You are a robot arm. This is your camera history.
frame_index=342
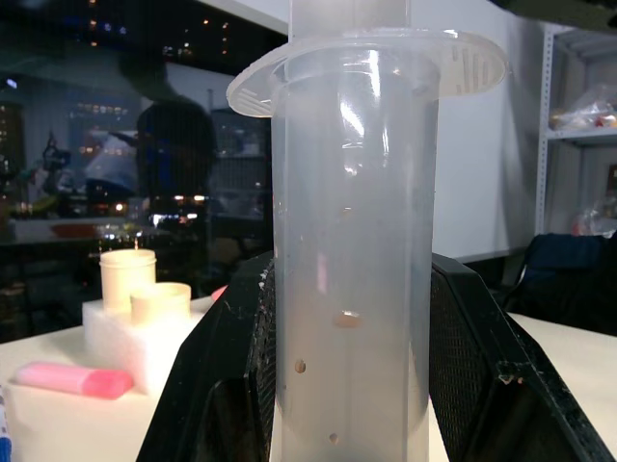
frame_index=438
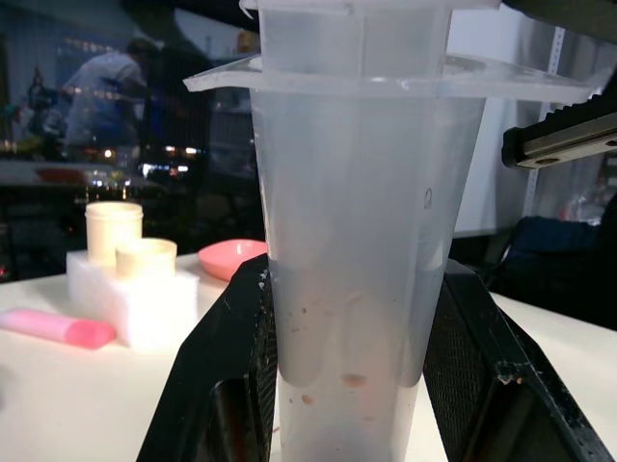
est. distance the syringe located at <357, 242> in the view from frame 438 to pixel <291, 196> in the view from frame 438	1.3 centimeters
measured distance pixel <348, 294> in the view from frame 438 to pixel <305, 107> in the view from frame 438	3.3 centimeters
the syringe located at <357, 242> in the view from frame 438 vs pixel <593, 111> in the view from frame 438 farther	Pixel <593, 111> in the view from frame 438
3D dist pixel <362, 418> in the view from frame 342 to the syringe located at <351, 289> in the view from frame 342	2.7 centimeters
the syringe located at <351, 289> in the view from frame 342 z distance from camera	7.5 centimeters
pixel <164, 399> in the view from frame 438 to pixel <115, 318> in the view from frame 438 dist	37.2 centimeters
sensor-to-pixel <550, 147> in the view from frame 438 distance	9.8 centimeters
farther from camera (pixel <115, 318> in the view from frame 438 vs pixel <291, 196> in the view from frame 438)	Pixel <115, 318> in the view from frame 438
